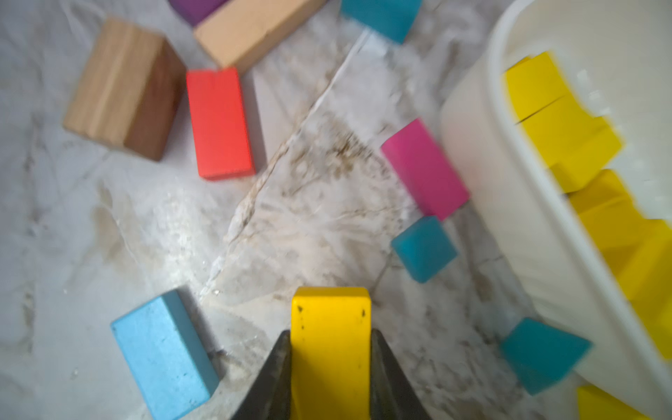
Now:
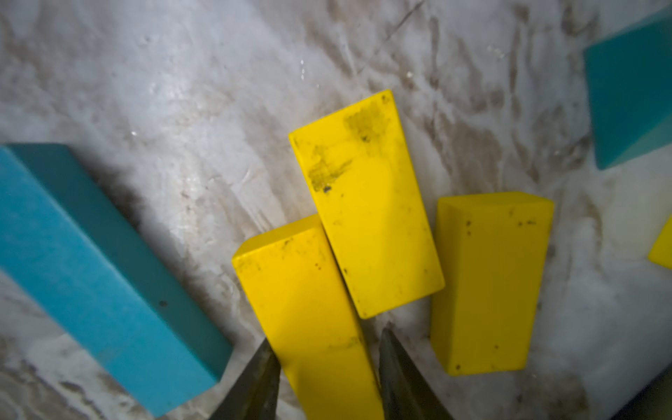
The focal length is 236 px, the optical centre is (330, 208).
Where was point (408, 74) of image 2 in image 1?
[427, 387]
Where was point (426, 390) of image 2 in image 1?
on the gripper
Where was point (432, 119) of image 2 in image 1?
[444, 403]
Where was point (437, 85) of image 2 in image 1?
[441, 387]
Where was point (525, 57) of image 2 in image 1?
[474, 360]
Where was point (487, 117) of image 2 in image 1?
[469, 392]
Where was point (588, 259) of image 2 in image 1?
out of view
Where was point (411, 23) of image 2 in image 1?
[421, 366]
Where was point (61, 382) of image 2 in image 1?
out of view
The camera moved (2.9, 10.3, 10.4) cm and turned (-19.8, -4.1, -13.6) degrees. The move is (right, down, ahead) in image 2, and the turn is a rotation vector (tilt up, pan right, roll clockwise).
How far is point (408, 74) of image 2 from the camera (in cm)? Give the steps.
Same point in image 1: (427, 387)
Lens distortion: small, but non-square pixels can throw off triangulation
Depth ≈ 7.4 cm
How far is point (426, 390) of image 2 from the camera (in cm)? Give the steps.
Same point in image 1: it moves with the camera, so can't triangulate
Depth ≈ 6.5 cm
